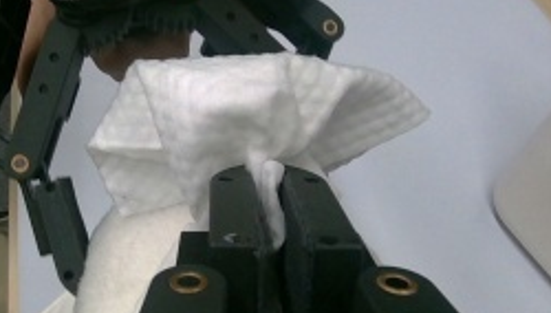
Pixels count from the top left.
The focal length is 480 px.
* **distance camera to the surface at (541, 254):** 0.339 m.
* **the surface at (389, 230) distance to camera:** 0.356 m.
* **the wipe seen at (245, 120) camera range:** 0.105 m.
* **camera range to the surface at (177, 270):** 0.071 m.
* **the surface at (389, 230) to the wipe seen at (245, 120) dist:** 0.272 m.
